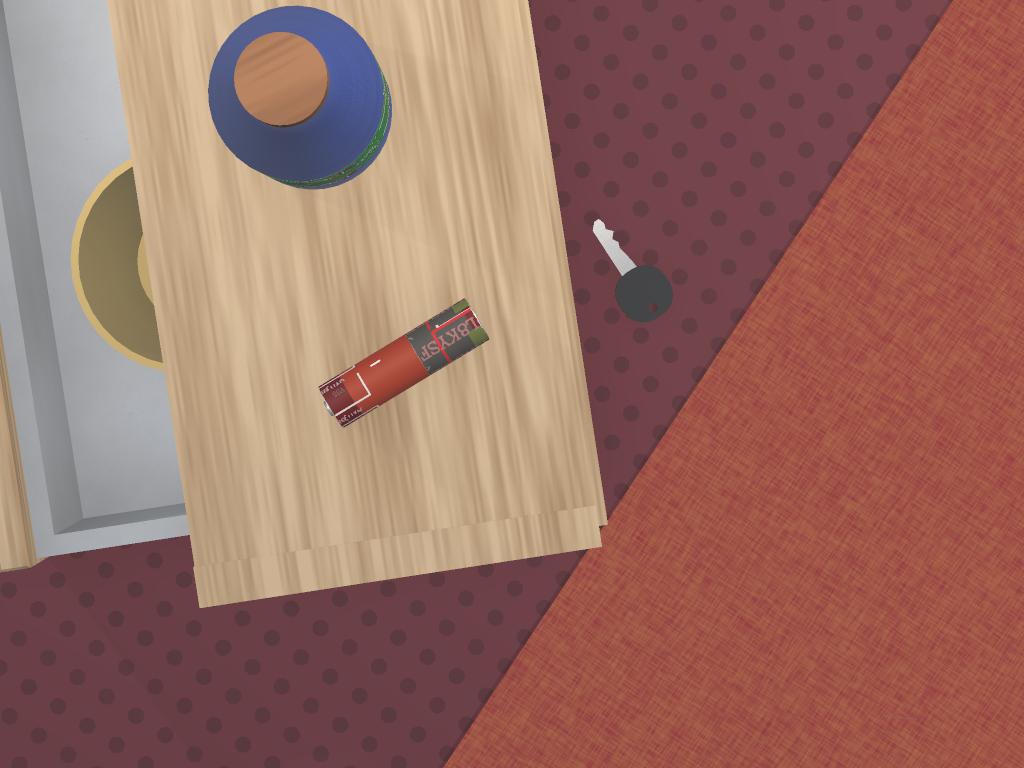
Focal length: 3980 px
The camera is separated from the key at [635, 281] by 1.8 m.
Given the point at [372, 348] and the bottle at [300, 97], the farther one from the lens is the point at [372, 348].
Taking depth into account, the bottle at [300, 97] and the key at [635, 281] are 0.6 m apart.
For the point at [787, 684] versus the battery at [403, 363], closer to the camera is the battery at [403, 363].
